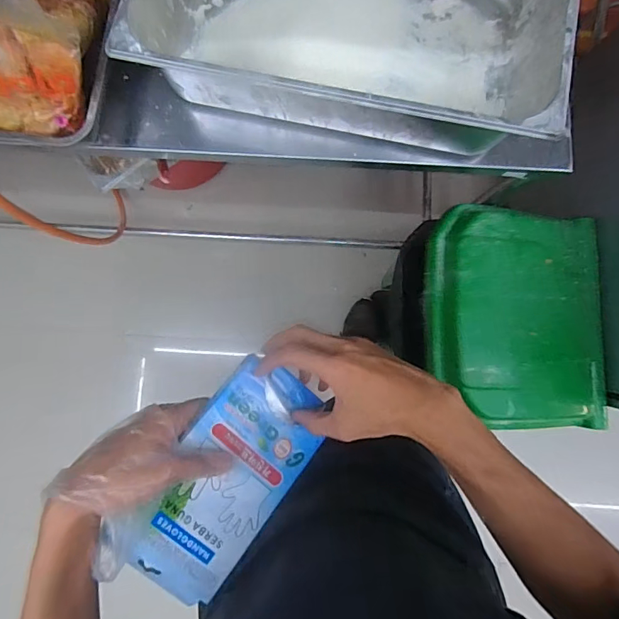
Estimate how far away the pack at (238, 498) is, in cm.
41.6
